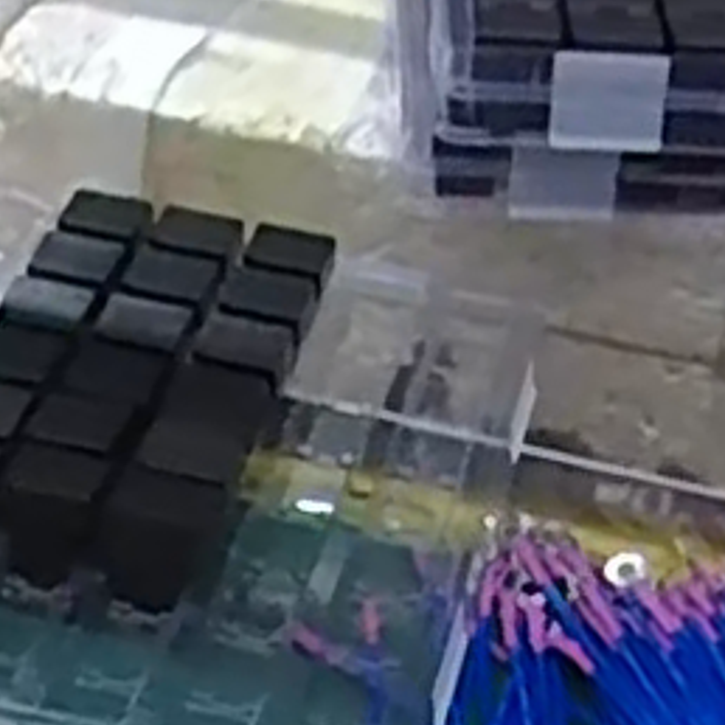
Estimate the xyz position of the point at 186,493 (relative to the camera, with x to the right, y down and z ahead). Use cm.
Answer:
(-4.9, 3.7, 46.9)

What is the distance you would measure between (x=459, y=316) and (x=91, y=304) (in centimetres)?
13.5

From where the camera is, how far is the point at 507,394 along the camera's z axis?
55.5 cm

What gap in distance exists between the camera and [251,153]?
61.7cm

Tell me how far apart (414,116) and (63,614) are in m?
0.21

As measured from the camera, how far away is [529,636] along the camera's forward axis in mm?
484

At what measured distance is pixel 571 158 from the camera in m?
0.55

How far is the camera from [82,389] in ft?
1.62

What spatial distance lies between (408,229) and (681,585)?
0.573 ft

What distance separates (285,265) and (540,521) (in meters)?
0.12

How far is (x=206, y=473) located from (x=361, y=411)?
0.282ft

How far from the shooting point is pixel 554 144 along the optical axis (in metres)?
0.55

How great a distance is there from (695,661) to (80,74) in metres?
0.33

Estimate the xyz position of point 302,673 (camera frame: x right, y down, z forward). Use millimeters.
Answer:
(-17, 86, 460)

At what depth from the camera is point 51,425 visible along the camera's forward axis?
1.587 ft

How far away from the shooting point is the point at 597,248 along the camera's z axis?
0.60 m

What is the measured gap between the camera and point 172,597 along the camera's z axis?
462 millimetres

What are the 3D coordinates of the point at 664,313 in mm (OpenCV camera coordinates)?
(109, -18, 607)
